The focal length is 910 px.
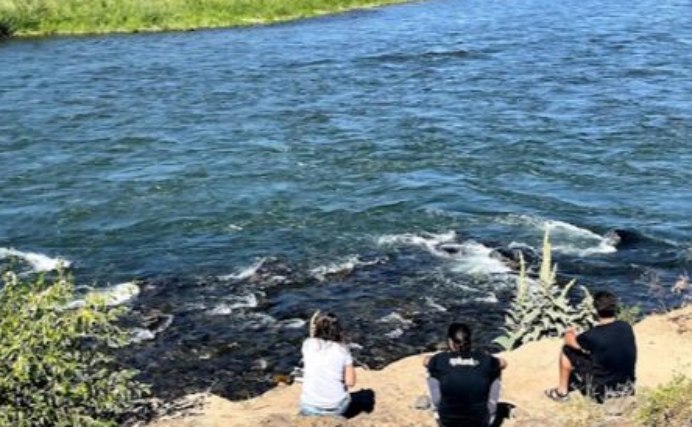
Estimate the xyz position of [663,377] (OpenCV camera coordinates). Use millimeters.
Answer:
(3945, 2039, 11362)

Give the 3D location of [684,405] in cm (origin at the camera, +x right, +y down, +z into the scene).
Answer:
(353, 200, 953)

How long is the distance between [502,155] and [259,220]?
8485 mm

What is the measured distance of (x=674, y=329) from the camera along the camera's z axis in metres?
13.4

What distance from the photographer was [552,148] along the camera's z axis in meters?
26.0

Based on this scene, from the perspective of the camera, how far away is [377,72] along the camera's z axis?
38936 mm

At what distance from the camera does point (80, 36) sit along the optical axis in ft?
169

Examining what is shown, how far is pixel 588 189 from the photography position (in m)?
22.1

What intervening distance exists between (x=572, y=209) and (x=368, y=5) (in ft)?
164

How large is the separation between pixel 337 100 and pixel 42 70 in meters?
14.7

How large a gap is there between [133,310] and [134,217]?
538 centimetres

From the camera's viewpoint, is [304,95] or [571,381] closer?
[571,381]

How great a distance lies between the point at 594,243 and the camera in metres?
18.3

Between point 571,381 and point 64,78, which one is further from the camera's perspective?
point 64,78

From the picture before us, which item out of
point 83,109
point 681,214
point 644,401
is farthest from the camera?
point 83,109

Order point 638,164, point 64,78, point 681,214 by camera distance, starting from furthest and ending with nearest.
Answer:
1. point 64,78
2. point 638,164
3. point 681,214

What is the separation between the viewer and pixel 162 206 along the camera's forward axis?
69.6 feet

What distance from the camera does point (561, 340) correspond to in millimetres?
13324

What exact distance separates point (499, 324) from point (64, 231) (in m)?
9.91

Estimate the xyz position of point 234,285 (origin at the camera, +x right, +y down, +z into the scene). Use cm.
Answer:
(-199, 129, 1646)

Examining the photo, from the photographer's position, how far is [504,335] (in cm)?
1405

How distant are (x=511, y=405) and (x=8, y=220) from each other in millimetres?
13584

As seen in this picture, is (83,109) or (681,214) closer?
(681,214)
